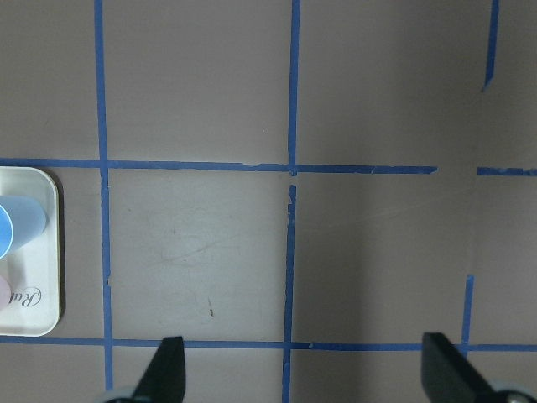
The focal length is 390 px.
The hand-frame displacement from the fingertips to the cup near [23, 218] is twelve inches left, zero inches up and eleven inches forward.
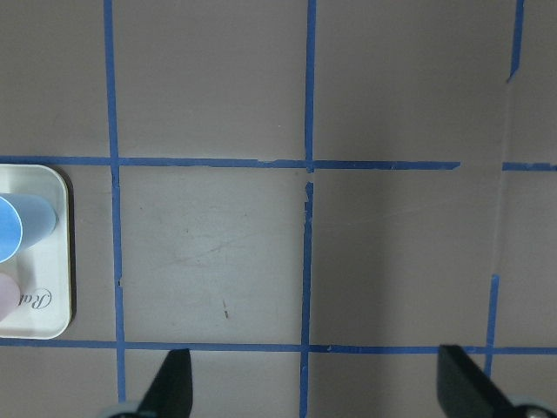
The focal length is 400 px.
The hand-frame displacement from the fingertips to the cup near [28, 217] is eleven inches left, one inch up and eleven inches forward.
